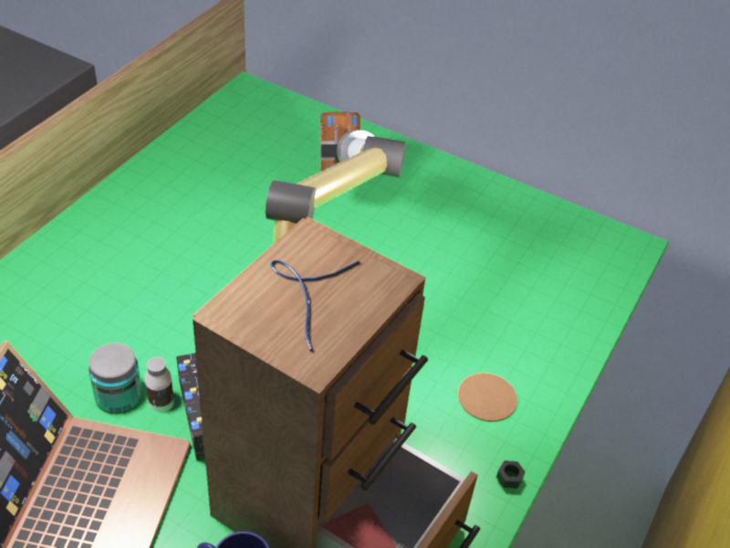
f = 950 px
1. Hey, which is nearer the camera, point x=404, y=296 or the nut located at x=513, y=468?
It's point x=404, y=296.
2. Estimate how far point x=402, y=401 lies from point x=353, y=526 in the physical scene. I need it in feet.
Approximately 0.8 ft.
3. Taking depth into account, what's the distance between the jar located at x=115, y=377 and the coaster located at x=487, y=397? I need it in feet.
I'd say 2.1 ft.
